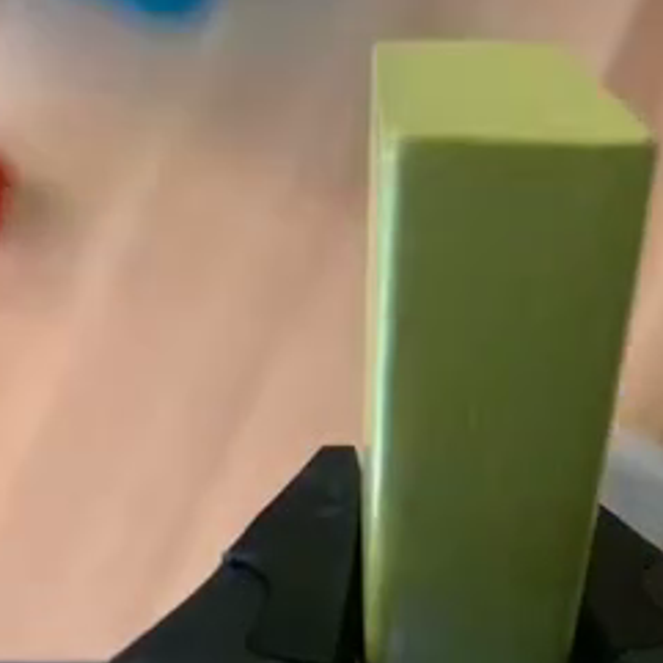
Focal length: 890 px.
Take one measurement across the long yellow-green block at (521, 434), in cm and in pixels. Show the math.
Actual size ≈ 1.6 cm
Endpoints: (365, 431), (607, 437)
Size in the image = √((607 - 365)² + (437 - 431)²) = 242 px
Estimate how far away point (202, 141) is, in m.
0.33
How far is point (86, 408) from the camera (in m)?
0.33
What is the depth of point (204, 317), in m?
0.33
